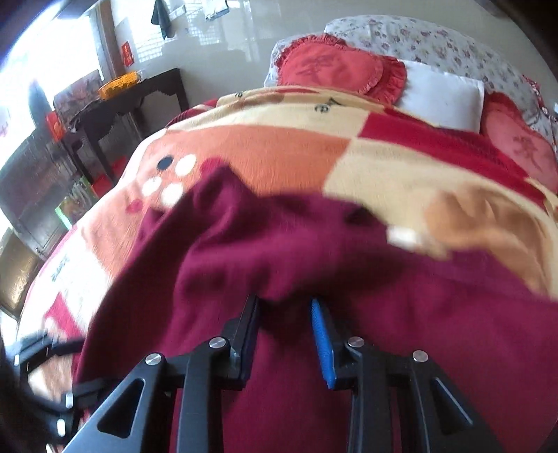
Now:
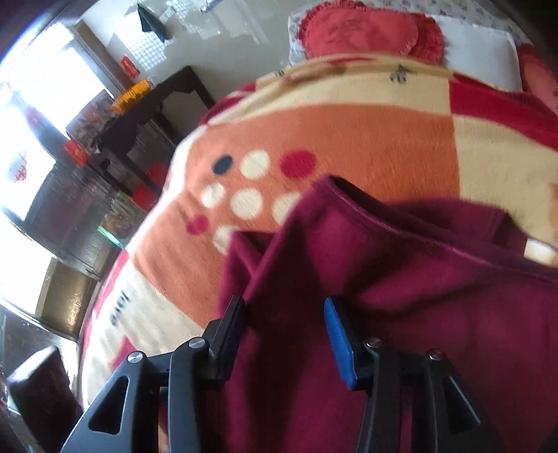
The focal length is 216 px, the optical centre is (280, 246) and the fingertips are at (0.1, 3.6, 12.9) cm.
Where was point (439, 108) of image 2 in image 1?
[344, 133]
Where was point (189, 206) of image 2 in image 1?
[133, 192]
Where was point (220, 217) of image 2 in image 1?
[152, 202]
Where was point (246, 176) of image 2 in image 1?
[177, 174]
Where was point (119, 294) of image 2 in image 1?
[62, 257]
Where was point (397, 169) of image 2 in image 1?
[276, 172]
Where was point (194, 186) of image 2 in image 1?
[141, 177]
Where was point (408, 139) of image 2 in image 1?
[299, 153]
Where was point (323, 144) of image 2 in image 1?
[234, 153]
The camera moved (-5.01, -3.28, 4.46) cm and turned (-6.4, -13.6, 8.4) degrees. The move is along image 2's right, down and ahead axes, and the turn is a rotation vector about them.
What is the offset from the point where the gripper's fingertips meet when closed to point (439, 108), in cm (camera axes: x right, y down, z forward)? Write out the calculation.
Same point in image 1: (344, 133)
Lens distortion: too large to triangulate
Estimated depth ≈ 12.3 cm
Right of the camera ≈ 14.3 cm
Down from the camera ≈ -12.4 cm
Offset = (right, down, depth) - fingertips = (14.3, -12.4, 12.3) - (0.1, 3.6, 12.9) = (14.2, -16.0, -0.6) cm
Between the fingers? no
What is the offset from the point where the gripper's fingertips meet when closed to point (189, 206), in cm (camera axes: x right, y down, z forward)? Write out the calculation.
Same point in image 1: (133, 192)
Lens distortion: too large to triangulate
Estimated depth ≈ 24.5 cm
Right of the camera ≈ -11.2 cm
Down from the camera ≈ -5.0 cm
Offset = (right, down, depth) - fingertips = (-11.2, -5.0, 24.5) - (0.1, 3.6, 12.9) = (-11.3, -8.6, 11.6) cm
Between the fingers? no
